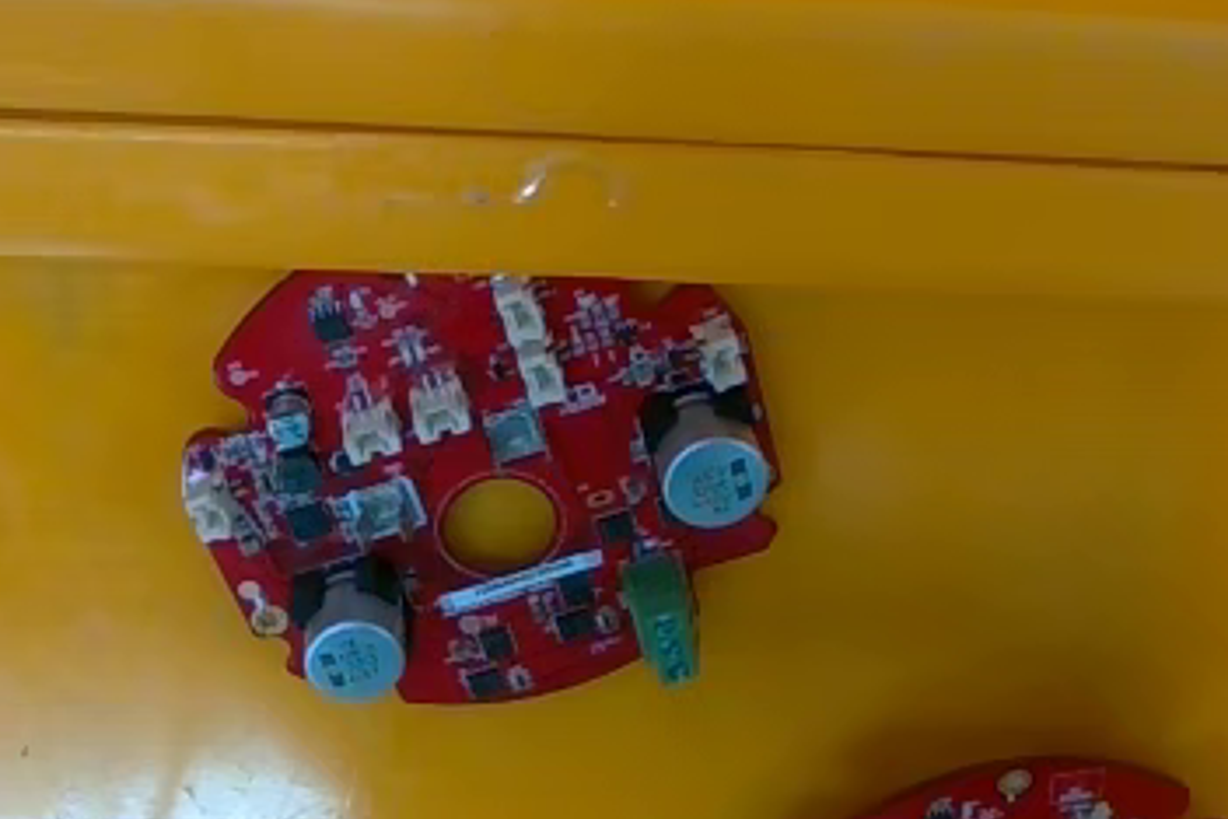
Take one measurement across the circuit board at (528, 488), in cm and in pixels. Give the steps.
Physical span ≈ 8.9 cm
Endpoints: (187, 488), (767, 488)
Span in pixels = 767 - 187 = 580 px
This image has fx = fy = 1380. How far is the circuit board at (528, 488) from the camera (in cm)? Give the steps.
Depth = focal length * physical span / span in pixels = 1380 * 8.9 / 580 = 21.2 cm
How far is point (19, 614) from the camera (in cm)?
23.4
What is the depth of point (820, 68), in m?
0.143
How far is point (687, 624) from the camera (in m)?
0.224
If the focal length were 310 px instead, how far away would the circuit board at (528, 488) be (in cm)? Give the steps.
Depth = focal length * physical span / span in pixels = 310 * 8.9 / 580 = 4.8 cm
